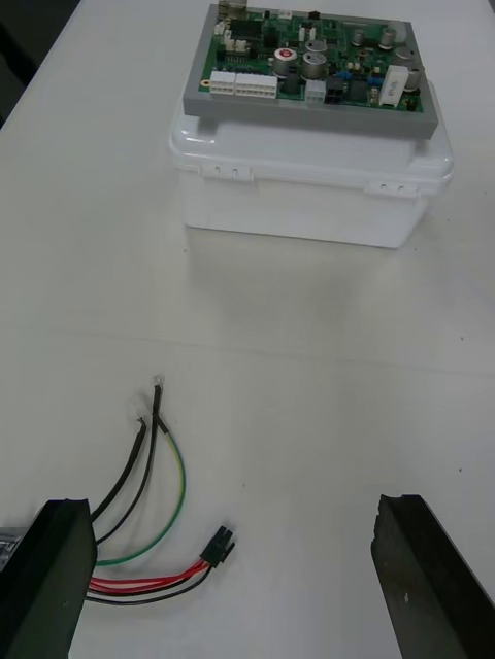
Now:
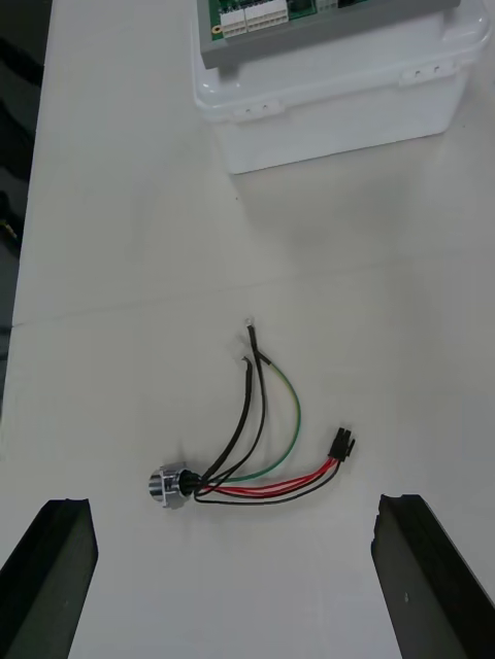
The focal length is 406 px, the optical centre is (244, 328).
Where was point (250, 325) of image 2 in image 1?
[157, 385]
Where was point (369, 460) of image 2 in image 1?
[245, 572]
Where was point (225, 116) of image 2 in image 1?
[193, 166]
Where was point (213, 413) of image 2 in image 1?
[85, 474]
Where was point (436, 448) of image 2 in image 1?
[321, 573]
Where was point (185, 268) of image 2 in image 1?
[108, 304]
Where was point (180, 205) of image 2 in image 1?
[126, 240]
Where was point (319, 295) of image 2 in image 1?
[240, 370]
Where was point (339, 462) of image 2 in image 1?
[210, 568]
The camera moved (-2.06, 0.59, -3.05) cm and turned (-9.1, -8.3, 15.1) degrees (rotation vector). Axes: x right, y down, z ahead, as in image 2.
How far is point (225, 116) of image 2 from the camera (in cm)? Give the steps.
In image 1: (193, 166)
Lens distortion: small
Without the rotation = (193, 166) rotated by (9.1, 8.3, -15.1) degrees = (198, 102)
Parallax in x = 198 - 225 = -27 px
Pixels from centre = 198 - 244 = -46 px
Depth = (focal length * move right - pixels from centre * move ahead) / parallax = (406 * (-2.06) - (-46) * (-3.05)) / (-27) = (-836.36 - 140.3) / (-27) = -976.66 / (-27) = 36.2 cm
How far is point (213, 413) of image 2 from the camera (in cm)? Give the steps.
In image 1: (85, 474)
Lens distortion: small
Without the rotation = (85, 474) rotated by (9.1, 8.3, -15.1) degrees = (186, 427)
Parallax in x = 186 - 213 = -27 px
Pixels from centre = 186 - 244 = -58 px
Depth = (focal length * move right - pixels from centre * move ahead) / parallax = (406 * (-2.06) - (-58) * (-3.05)) / (-27) = (-836.36 - 176.9) / (-27) = -1013.26 / (-27) = 37.5 cm
